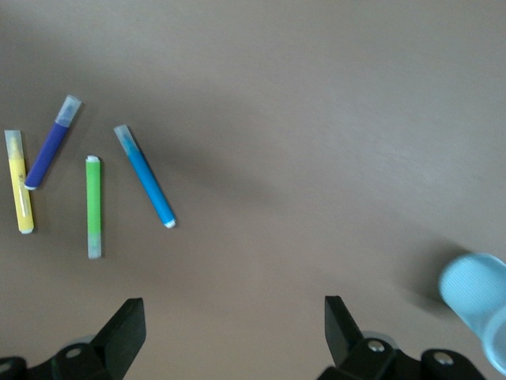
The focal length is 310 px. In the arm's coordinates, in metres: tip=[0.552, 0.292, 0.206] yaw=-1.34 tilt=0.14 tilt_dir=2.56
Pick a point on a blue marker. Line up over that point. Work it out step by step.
Blue marker: pixel (145, 175)
Spot straight below the gripper: (262, 204)
Gap right in the image ~ -0.139 m
Gap up in the image ~ 0.036 m
Image right, in the arm's axes = (cos(yaw), sin(yaw)) = (cos(-1.34), sin(-1.34)) = (0.229, -0.973)
Image up, in the arm's axes = (-sin(yaw), cos(yaw)) = (0.973, 0.229)
Move = gap right * image right + gap up * image up = -0.139 * (0.229, -0.973) + 0.036 * (0.973, 0.229) = (0.003, 0.143) m
Goal = tip + move = (0.552, 0.292) + (0.003, 0.143) = (0.555, 0.435) m
Distance to move = sqrt(0.003**2 + 0.143**2) = 0.143 m
Lined up before moving (within 0.02 m)? 0.143 >= 0.02, so no
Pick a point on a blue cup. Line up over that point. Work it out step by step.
Blue cup: pixel (477, 304)
Spot straight below the gripper: (262, 204)
Gap right in the image ~ 0.220 m
Gap up in the image ~ -0.086 m
Image right, in the arm's axes = (cos(yaw), sin(yaw)) = (cos(-1.34), sin(-1.34)) = (0.229, -0.973)
Image up, in the arm's axes = (-sin(yaw), cos(yaw)) = (0.973, 0.229)
Move = gap right * image right + gap up * image up = 0.220 * (0.229, -0.973) + (-0.086) * (0.973, 0.229) = (-0.033, -0.234) m
Goal = tip + move = (0.552, 0.292) + (-0.033, -0.234) = (0.519, 0.058) m
Distance to move = sqrt((-0.033)**2 + (-0.234)**2) = 0.236 m
Lined up before moving (within 0.02 m)? 0.236 >= 0.02, so no
